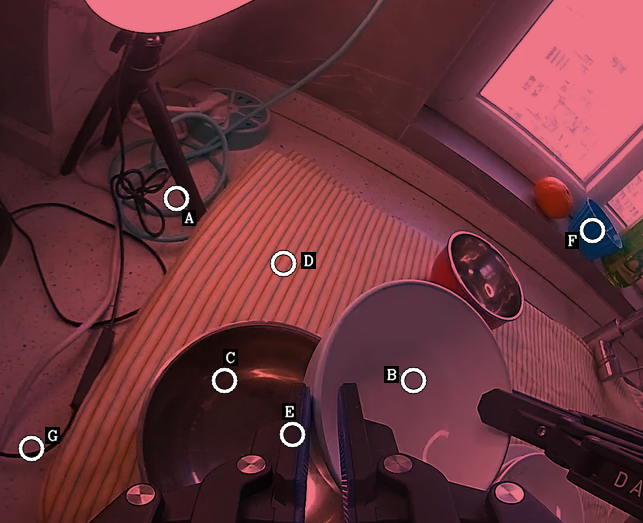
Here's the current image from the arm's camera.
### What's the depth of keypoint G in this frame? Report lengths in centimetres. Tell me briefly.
It's about 17.7 cm away.

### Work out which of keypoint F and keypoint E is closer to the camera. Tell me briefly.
Keypoint E, it seems.

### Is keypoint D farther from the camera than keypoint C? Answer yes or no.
yes

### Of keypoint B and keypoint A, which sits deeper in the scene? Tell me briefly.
That would be keypoint A.

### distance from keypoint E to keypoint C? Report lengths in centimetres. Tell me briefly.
Around 12.9 cm.

